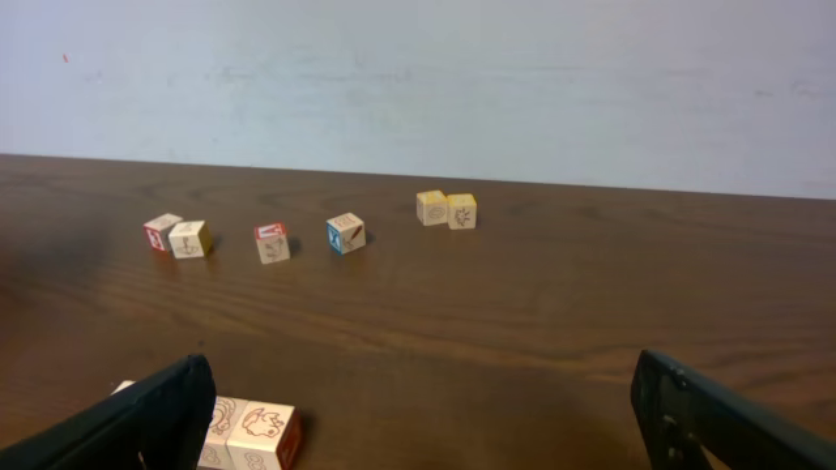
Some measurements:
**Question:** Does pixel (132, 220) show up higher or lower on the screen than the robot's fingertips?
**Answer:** Higher.

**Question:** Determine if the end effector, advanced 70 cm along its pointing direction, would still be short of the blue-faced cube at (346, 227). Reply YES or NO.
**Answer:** NO.

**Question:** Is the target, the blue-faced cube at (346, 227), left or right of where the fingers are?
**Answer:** left

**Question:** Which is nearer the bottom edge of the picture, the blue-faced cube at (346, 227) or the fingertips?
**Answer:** The fingertips.

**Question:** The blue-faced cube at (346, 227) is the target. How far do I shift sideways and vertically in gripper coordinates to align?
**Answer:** Left 7.1 cm, down 10.3 cm.

